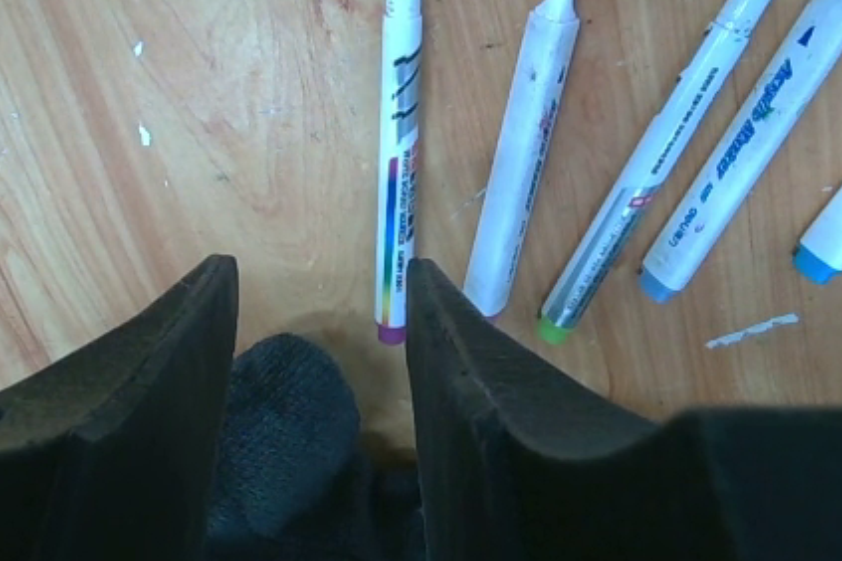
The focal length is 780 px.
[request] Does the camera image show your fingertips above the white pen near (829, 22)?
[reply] No.
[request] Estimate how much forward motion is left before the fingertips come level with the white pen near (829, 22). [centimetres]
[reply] 6.2 cm.
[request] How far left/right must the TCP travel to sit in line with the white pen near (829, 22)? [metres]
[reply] Right by 0.117 m.
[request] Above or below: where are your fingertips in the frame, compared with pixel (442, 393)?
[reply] Above.
